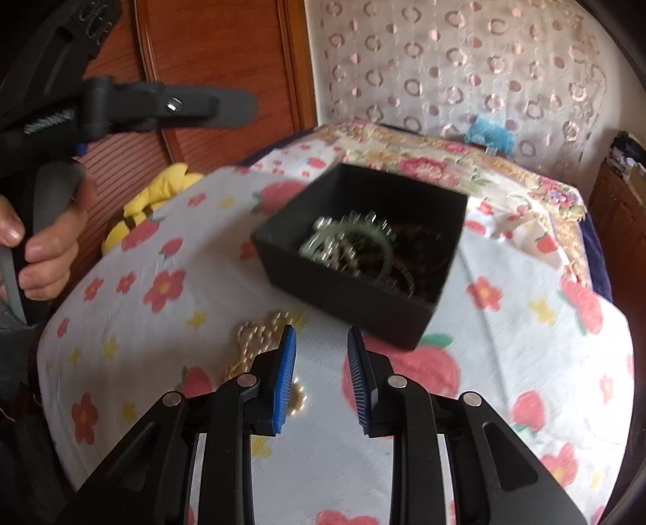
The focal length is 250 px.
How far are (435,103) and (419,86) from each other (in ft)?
0.576

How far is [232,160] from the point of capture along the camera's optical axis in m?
0.935

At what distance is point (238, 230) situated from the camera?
26.3cm

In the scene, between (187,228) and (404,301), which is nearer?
(404,301)

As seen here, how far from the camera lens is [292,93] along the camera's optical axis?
1021mm

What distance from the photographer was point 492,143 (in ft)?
4.124

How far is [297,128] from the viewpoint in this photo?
46.35 inches

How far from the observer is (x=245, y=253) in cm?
23.6

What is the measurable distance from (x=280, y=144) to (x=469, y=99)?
1.422m

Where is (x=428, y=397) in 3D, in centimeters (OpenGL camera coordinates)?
(3.4, -4.0, -6.8)

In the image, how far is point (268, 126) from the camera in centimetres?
101.3

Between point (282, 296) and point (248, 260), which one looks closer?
point (282, 296)

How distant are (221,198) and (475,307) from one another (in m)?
0.332

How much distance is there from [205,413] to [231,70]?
1113 mm

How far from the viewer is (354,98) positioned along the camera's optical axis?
1.706 meters

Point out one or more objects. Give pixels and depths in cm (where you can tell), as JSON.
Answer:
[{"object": "yellow plush toy", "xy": [149, 202], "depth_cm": 50.6}, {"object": "cream pearl necklace", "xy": [258, 335]}, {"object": "green bangle", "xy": [347, 228]}, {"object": "black open box", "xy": [363, 307], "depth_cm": 14.4}]

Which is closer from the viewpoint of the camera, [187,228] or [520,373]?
[520,373]

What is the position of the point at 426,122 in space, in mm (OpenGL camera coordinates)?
(807, 1152, -1538)
